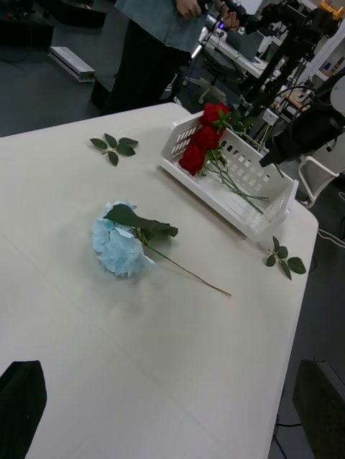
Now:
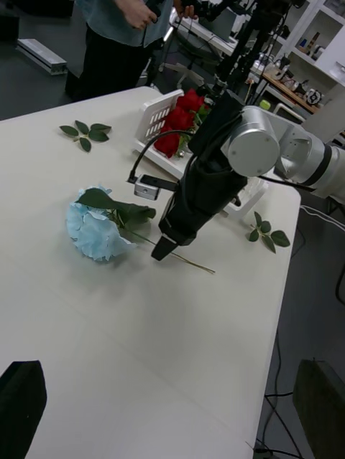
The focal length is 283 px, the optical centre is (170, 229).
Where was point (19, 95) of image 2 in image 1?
[46, 99]
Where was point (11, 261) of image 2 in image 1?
[38, 270]
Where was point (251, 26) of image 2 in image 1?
[281, 51]
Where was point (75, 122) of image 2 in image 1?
[105, 135]
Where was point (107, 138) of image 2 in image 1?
[134, 153]
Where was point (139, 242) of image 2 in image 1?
[160, 261]
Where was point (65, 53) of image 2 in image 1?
[94, 63]
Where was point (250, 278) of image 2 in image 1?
[265, 304]
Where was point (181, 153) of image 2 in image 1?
[204, 171]
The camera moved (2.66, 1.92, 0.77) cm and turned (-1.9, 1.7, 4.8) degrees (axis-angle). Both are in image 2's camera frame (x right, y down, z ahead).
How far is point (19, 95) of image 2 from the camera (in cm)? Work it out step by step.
Match in image 1: (46, 99)
Lens distortion: small
With the camera's turn undone = (46, 99) rotated by (1.9, -1.7, -4.8) degrees = (23, 97)
Parallax in x = 23 - 19 = 4 px, too small to triangulate
Depth by eye ≈ 196.9 cm
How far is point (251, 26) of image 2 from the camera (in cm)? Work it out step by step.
Match in image 1: (281, 51)
Lens distortion: too large to triangulate
Depth by eye ≈ 97.8 cm
